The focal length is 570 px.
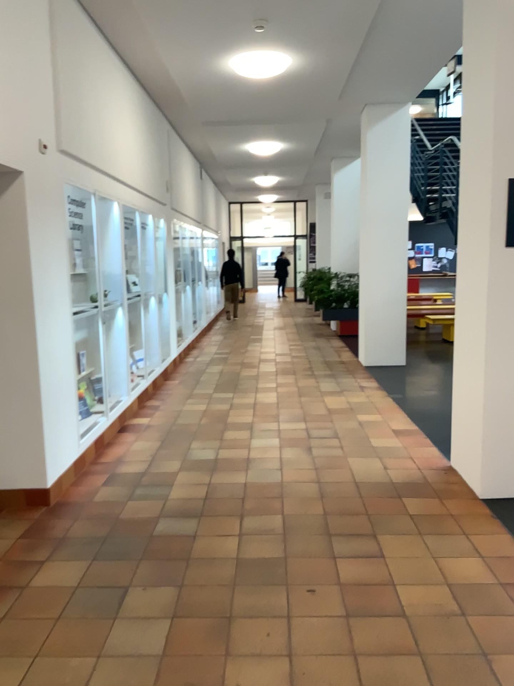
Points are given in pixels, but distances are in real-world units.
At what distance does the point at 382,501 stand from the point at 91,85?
3721mm

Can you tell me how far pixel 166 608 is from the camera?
2.55 metres

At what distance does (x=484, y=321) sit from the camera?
3717mm

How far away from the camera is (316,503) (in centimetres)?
358

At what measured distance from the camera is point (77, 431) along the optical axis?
4305 millimetres

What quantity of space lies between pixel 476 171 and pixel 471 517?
2.11 metres

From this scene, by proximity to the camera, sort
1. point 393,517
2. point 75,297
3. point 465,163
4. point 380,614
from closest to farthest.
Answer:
1. point 380,614
2. point 393,517
3. point 465,163
4. point 75,297

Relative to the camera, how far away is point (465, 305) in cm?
382

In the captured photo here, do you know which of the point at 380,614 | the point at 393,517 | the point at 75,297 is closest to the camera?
the point at 380,614

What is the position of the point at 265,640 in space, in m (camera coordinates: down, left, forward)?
(1.23, -0.04, 2.32)

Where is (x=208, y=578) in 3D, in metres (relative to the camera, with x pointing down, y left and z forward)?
(1.18, 0.23, 2.77)

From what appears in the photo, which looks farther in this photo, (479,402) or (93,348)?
(93,348)

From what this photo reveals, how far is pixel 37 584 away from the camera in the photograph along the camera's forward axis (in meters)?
2.75

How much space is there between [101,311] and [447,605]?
11.4 feet

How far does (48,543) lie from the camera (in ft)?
10.3

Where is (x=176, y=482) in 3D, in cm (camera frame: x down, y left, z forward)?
(101, 55, 396)

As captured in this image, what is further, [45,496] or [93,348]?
[93,348]

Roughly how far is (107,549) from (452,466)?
2.40m

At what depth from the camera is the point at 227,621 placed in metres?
2.44

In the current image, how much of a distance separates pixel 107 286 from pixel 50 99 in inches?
65.4

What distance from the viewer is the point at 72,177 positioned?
161 inches

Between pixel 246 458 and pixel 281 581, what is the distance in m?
1.69
